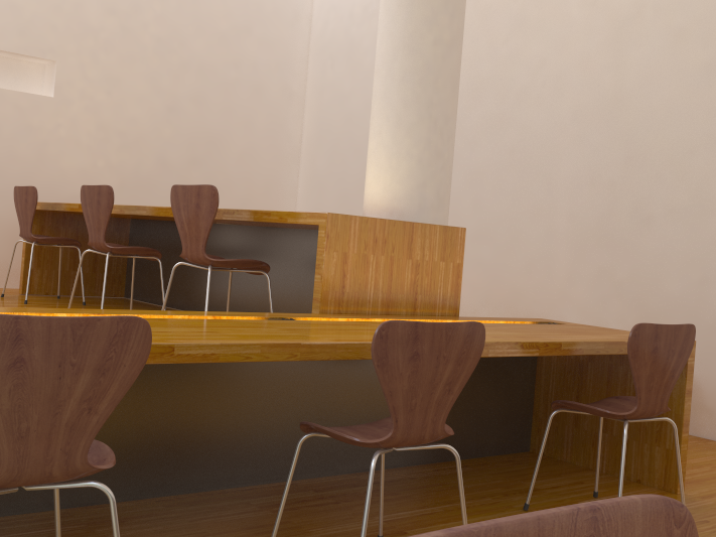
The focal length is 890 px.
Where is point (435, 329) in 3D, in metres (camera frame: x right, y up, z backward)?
(0.19, -0.15, -2.21)

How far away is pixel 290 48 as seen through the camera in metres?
7.59

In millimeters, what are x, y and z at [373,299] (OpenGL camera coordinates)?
(58, -122, -3517)

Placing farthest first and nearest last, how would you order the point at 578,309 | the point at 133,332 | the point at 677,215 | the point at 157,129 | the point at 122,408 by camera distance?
the point at 157,129 → the point at 578,309 → the point at 677,215 → the point at 122,408 → the point at 133,332

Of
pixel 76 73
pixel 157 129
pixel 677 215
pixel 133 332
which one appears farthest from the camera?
pixel 157 129

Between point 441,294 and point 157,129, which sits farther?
point 157,129

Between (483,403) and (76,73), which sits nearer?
(483,403)

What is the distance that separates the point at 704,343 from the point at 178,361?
361 centimetres

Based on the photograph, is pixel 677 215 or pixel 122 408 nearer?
pixel 122 408

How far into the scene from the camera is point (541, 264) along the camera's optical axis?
18.8 ft

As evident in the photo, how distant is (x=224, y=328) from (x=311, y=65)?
5545mm

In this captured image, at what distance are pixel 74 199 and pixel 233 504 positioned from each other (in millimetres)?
4118

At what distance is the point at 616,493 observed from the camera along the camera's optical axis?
351 cm

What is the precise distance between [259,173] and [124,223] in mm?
1608

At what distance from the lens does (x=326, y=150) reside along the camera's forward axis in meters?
7.47

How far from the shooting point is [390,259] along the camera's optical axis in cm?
356

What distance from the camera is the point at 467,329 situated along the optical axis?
2300 millimetres

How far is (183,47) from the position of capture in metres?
6.93

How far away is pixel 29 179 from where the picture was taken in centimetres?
623

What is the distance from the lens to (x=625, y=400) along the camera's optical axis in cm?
328

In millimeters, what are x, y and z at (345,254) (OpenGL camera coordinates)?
(-47, 54, -3411)

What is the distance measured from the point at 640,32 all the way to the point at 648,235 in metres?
1.19

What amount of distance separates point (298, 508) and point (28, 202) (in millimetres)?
3121
